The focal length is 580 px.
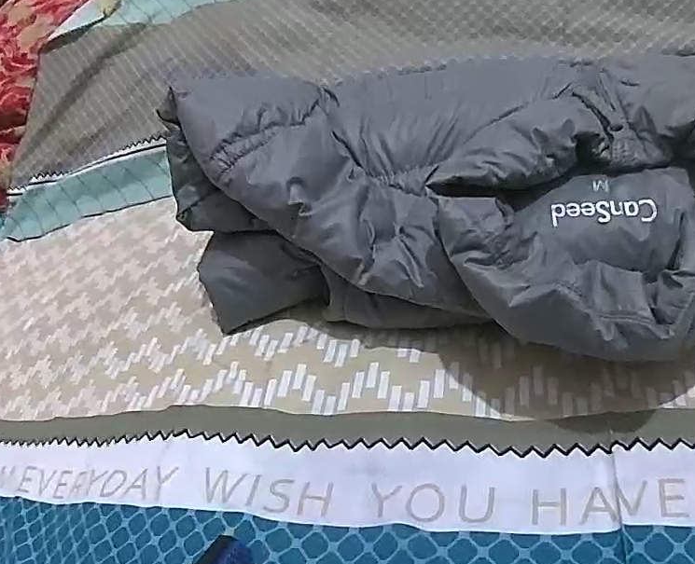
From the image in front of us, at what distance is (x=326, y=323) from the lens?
1.086 ft

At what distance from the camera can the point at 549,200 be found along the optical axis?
0.837 feet

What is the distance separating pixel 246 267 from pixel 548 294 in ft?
0.580

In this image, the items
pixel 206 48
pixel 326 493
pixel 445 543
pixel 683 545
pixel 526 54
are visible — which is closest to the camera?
pixel 683 545

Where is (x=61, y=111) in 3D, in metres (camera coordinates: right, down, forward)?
(-0.395, -0.238, 0.684)

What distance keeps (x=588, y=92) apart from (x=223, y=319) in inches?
9.40

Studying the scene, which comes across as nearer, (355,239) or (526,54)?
(355,239)

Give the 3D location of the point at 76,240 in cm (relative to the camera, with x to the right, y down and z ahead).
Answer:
(-29.7, -5.4, 57.4)

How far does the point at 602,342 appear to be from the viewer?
0.197m

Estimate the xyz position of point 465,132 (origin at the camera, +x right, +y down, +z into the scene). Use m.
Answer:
(0.063, -0.084, 0.309)

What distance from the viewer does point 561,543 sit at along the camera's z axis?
0.634 ft

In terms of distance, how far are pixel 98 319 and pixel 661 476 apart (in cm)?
40.2

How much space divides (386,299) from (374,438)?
0.071 metres

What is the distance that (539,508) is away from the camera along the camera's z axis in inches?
8.24

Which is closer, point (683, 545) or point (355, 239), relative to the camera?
point (683, 545)

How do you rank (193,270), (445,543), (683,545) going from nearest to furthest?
(683,545) < (445,543) < (193,270)

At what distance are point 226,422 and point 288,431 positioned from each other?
36 millimetres

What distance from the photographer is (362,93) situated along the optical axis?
0.359 m

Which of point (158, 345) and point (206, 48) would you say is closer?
point (158, 345)

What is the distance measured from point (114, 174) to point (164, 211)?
13.7 centimetres

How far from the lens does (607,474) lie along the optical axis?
212 mm

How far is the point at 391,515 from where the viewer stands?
0.743 ft

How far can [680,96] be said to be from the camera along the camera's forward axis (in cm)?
23.7
